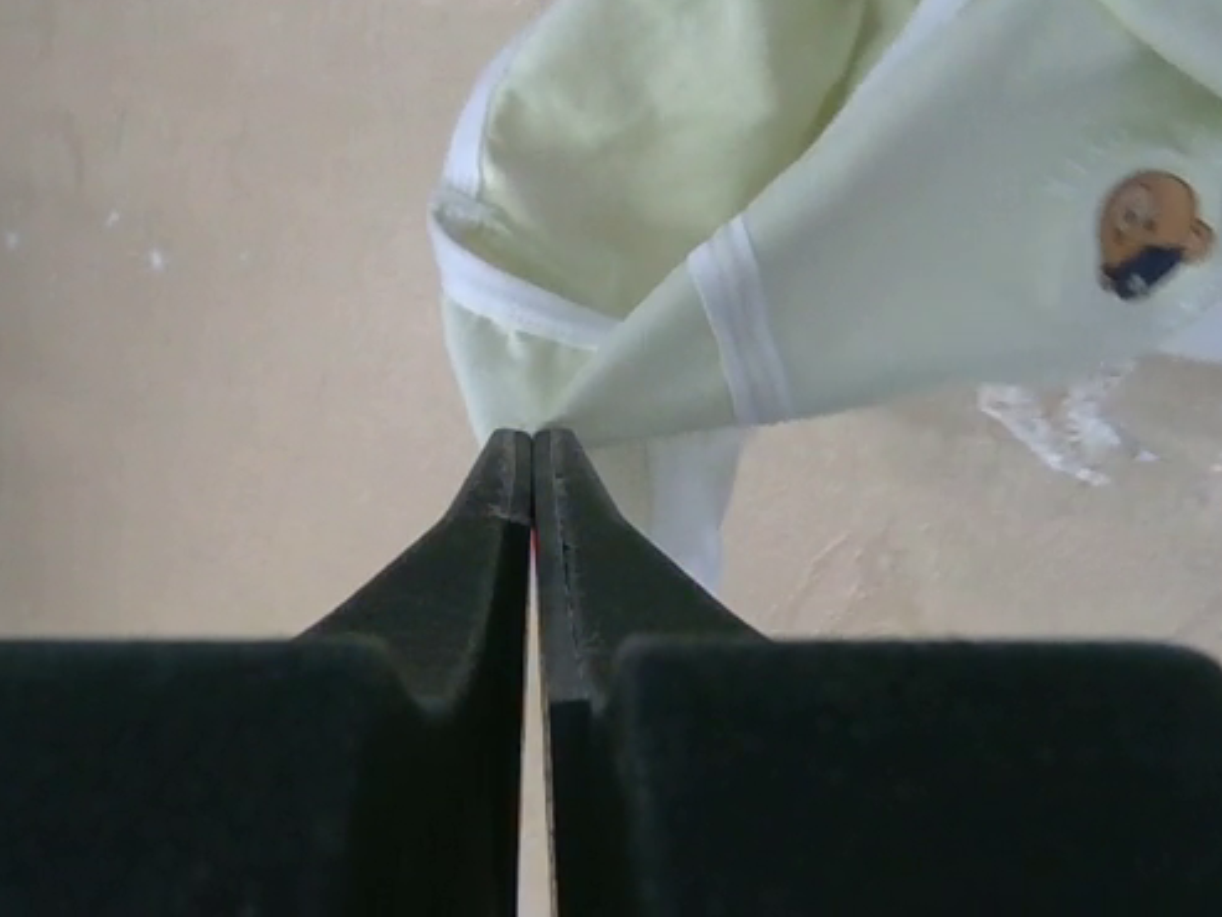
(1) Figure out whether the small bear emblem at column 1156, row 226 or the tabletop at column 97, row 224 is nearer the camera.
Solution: the small bear emblem
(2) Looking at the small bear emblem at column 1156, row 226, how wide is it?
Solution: 0.7 inches
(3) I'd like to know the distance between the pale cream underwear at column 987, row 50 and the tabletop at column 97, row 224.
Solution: 11.4 inches
